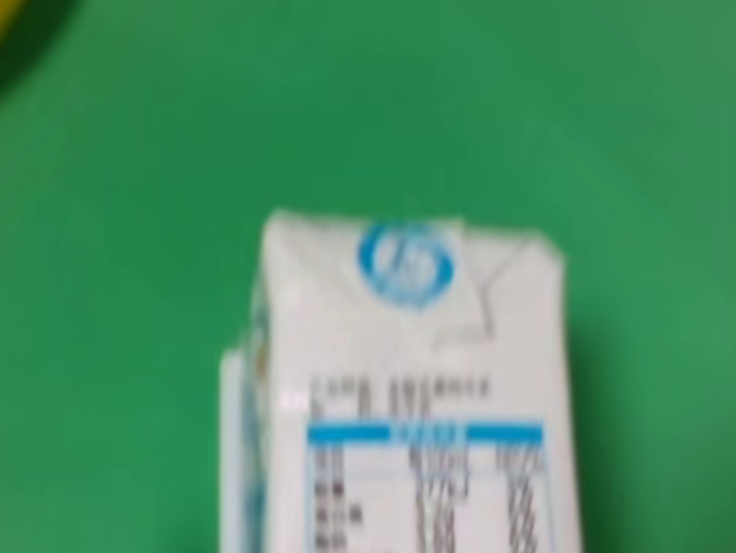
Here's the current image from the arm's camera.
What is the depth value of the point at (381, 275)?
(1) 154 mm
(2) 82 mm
1
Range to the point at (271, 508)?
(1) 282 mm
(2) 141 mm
2
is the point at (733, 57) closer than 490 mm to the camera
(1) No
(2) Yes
2
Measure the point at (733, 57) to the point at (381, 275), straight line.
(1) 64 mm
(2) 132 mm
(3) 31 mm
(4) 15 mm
2
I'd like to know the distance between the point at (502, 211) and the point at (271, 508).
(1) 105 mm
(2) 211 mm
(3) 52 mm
1
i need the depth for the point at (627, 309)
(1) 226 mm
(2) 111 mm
1
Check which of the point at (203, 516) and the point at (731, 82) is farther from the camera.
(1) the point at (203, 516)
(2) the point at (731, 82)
2
